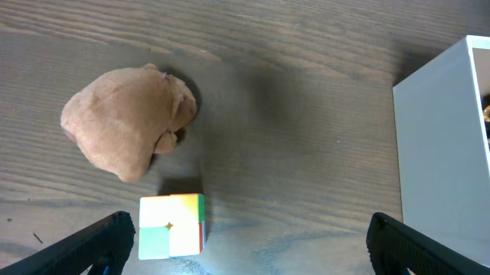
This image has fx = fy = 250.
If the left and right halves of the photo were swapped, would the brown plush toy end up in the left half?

no

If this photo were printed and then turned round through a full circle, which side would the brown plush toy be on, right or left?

left

